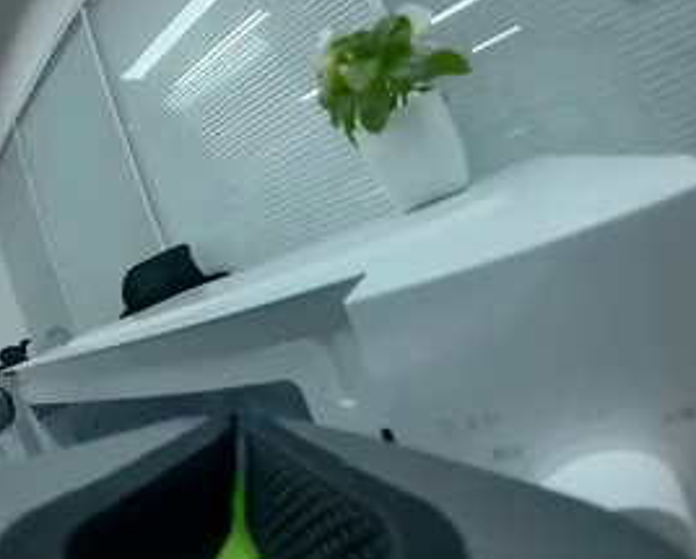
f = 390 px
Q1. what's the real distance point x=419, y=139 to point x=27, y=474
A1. About 9.7 inches apart.

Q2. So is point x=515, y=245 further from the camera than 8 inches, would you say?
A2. no

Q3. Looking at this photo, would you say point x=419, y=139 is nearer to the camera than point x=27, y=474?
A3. no

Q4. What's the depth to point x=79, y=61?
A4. 51.7 inches or so.

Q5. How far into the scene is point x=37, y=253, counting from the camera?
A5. About 78.0 inches.

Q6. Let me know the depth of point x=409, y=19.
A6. Its depth is about 9.0 inches.

